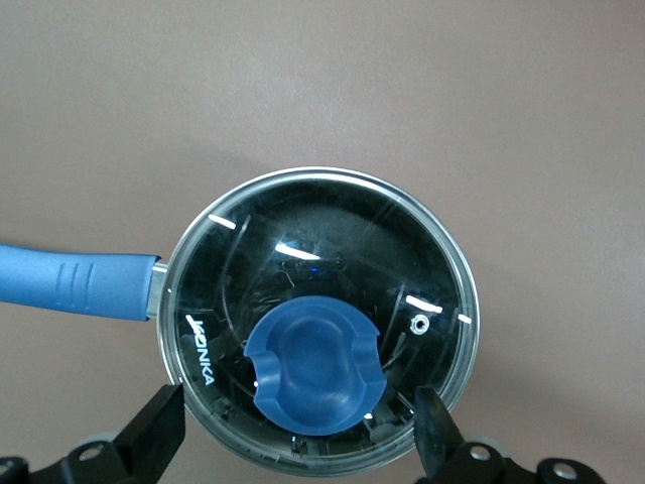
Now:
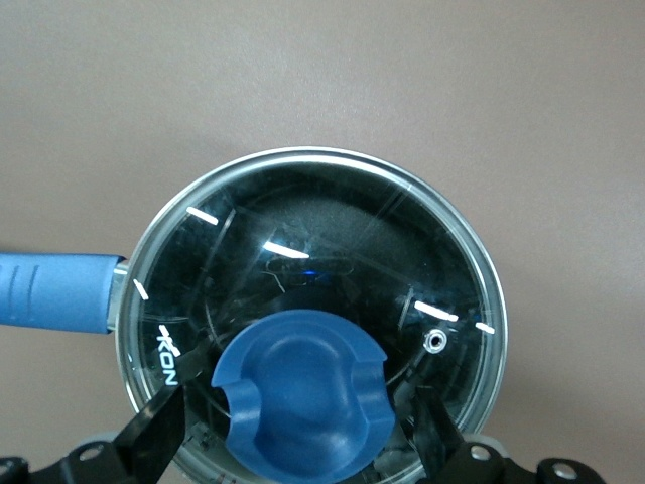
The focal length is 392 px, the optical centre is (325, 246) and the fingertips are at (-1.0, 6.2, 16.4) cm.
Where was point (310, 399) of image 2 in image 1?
[319, 366]
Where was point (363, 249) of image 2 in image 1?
[361, 250]
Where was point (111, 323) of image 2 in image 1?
[150, 312]
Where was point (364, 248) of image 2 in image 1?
[361, 249]
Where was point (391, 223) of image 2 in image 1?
[384, 228]
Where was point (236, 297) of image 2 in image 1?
[256, 290]
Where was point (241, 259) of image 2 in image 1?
[262, 258]
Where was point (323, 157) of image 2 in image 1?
[328, 175]
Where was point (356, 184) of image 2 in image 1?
[355, 196]
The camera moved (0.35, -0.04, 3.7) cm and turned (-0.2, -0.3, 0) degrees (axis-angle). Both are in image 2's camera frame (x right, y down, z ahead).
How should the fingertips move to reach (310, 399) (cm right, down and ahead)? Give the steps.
Match in image 1: (319, 366)
Lens distortion: small
Without the rotation = (319, 366) rotated by (0.2, 0.3, 0) degrees = (321, 364)
Disparity in y = 364 - 399 = -35 px
Pixels from centre = 364 - 246 = 118 px
Depth = (focal length * move down - pixels from centre * move ahead) / disparity = (392 * (-0.04) - 118 * 3.7) / (-35) = (-15.68 - 436.6) / (-35) = -452.28 / (-35) = 12.9 cm
Right of the camera = (x - centre x) * depth / focal length = (310 - 325) * 12.9 / 392 = -0.5 cm
Down from the camera = (y - centre y) * depth / focal length = (399 - 246) * 12.9 / 392 = 5.0 cm
Offset = (right, down, depth) - fingertips = (-0.5, 5.0, 12.9) - (-1.0, 6.2, 16.4) = (0.5, -1.2, -3.5) cm
Between the fingers? maybe
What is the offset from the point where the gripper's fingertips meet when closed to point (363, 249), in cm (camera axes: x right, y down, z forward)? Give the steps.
Match in image 1: (361, 250)
Lens distortion: small
Without the rotation = (361, 250) rotated by (0.2, 0.3, 0) degrees = (363, 249)
Disparity in x = 363 - 363 = 0 px, too small to triangulate
Depth by eye: about 18.0 cm
Right of the camera = (x - centre x) * depth / focal length = (363 - 325) * 18.0 / 392 = 1.7 cm
Down from the camera = (y - centre y) * depth / focal length = (249 - 246) * 18.0 / 392 = 0.1 cm
Offset = (right, down, depth) - fingertips = (1.7, 0.1, 18.0) - (-1.0, 6.2, 16.4) = (2.7, -6.1, 1.6) cm
Between the fingers? no
